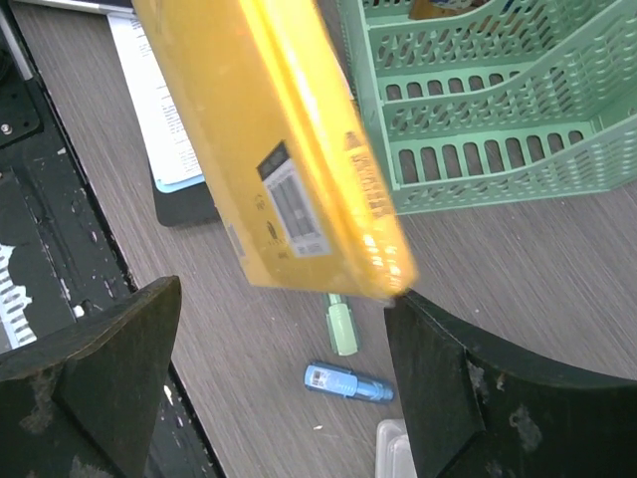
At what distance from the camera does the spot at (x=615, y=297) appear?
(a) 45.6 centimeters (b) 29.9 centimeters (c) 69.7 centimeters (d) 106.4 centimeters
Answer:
a
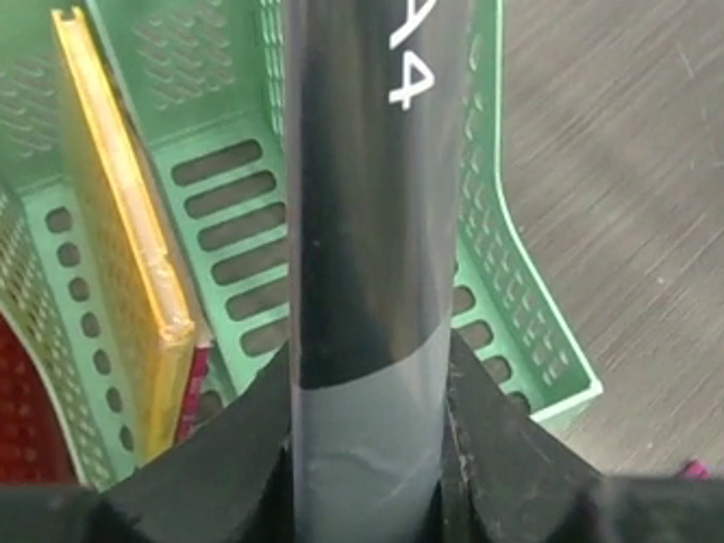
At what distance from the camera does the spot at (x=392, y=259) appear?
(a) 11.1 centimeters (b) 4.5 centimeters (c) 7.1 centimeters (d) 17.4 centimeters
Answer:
c
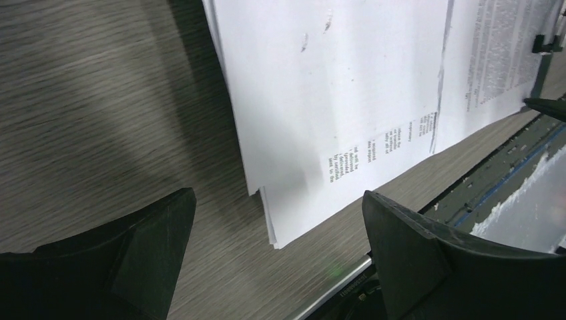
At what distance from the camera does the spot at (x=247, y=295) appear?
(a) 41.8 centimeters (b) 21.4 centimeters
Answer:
b
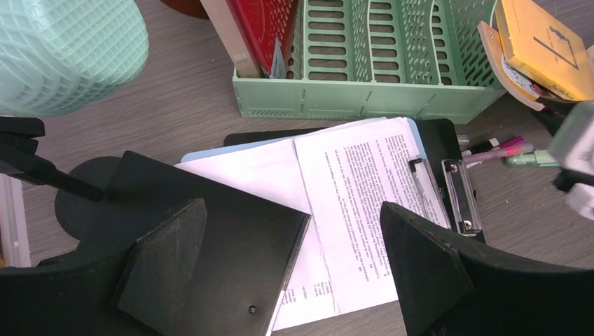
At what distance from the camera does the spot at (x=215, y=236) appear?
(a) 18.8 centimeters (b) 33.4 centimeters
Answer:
b
